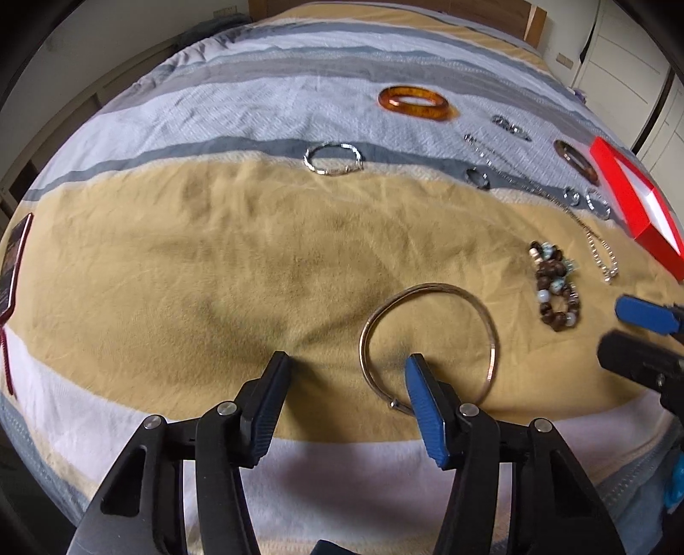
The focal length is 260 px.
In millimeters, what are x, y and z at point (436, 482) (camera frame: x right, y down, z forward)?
(39, 84, 88)

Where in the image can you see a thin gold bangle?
(428,337)

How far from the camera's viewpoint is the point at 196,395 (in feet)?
0.319

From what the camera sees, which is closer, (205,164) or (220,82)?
(205,164)

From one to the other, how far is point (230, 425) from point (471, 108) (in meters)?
0.355

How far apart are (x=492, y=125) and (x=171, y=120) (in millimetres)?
353

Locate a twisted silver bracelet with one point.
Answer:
(334, 159)

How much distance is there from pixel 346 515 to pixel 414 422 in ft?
0.172

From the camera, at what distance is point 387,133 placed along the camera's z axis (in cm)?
18.6

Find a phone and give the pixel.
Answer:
[13, 265]

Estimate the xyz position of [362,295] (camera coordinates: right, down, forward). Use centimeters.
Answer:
(0.7, 0.2, 12.4)

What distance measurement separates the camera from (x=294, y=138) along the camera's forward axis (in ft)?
0.576

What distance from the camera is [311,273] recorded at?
126 mm

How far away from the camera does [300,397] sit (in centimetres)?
10.6

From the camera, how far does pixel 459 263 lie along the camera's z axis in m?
0.131

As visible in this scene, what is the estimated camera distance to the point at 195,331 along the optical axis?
4.27 inches

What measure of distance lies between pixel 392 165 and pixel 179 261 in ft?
0.487

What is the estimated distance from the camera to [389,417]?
4.09 inches

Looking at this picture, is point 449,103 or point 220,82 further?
point 220,82

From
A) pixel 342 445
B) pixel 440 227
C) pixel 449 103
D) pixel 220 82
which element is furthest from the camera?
pixel 220 82
